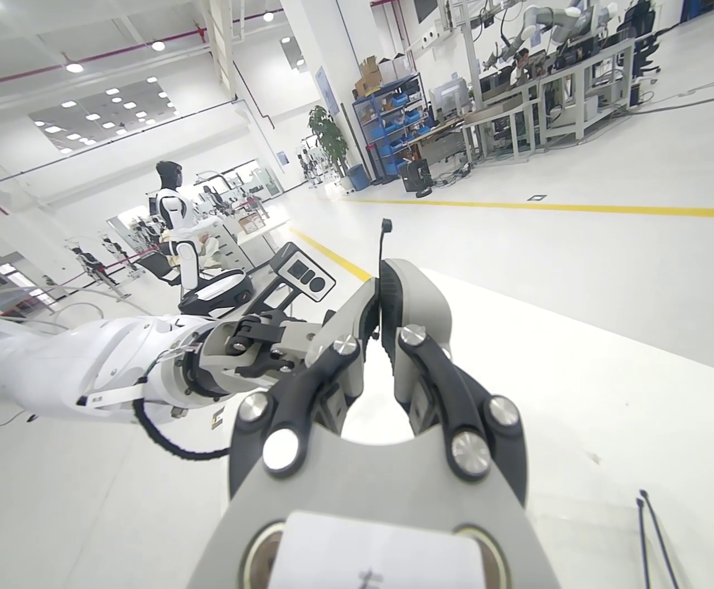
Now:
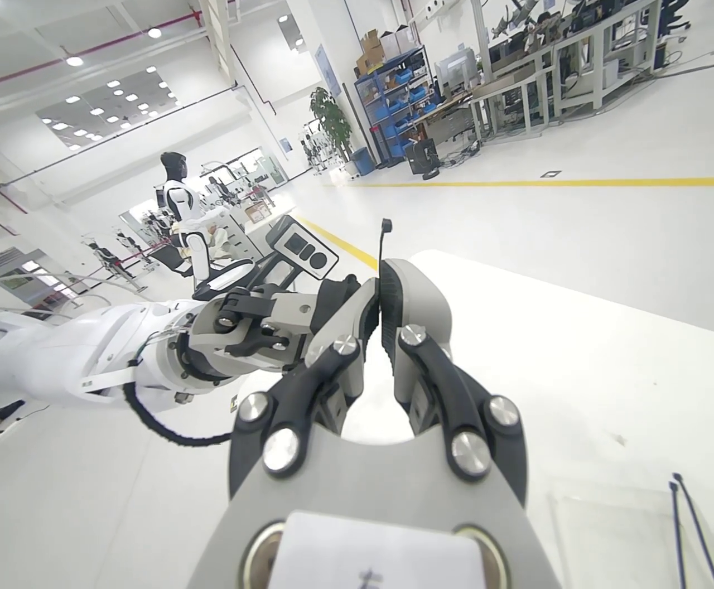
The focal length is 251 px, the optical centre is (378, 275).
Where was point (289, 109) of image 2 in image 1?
[287, 124]
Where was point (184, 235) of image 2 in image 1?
[174, 243]
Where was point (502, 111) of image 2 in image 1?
[492, 137]
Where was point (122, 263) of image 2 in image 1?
[106, 269]
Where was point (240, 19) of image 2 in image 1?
[244, 38]
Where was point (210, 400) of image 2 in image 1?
[191, 416]
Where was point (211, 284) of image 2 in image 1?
[199, 294]
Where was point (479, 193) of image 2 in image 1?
[470, 213]
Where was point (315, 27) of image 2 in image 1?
[316, 49]
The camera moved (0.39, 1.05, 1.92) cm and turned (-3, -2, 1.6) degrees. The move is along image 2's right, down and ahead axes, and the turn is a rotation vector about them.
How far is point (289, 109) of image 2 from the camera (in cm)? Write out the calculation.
In image 1: (287, 124)
Lens distortion: small
With the camera's turn undone = (287, 124) rotated by (3, 2, -1.6) degrees = (290, 110)
Parallax in x = 290 - 289 = 1 px, too small to triangulate
Depth by eye: about 570.1 cm
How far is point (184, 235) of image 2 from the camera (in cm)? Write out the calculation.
In image 1: (174, 243)
Lens distortion: small
With the camera's turn undone = (174, 243) rotated by (3, 2, -1.6) degrees = (186, 236)
Parallax in x = 186 - 184 = 2 px, too small to triangulate
Depth by eye: about 243.9 cm
